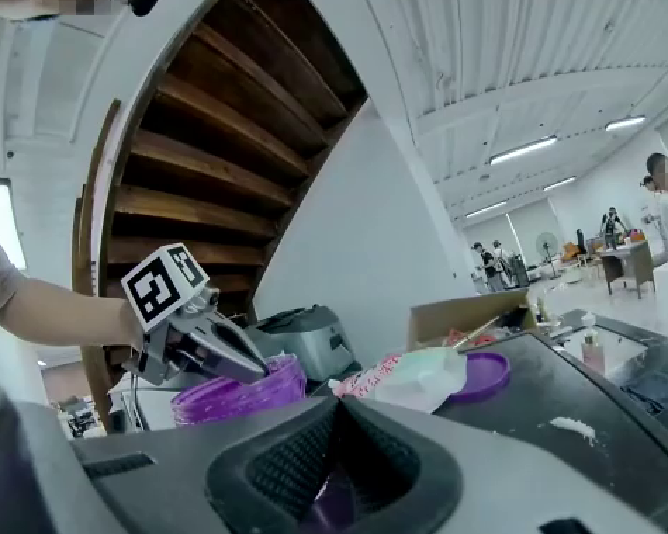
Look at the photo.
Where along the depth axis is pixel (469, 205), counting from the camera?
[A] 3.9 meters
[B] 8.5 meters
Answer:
[A]
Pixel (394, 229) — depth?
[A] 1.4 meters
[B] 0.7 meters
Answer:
[A]
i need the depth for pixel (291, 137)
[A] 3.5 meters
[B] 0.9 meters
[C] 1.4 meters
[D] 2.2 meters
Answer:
[C]
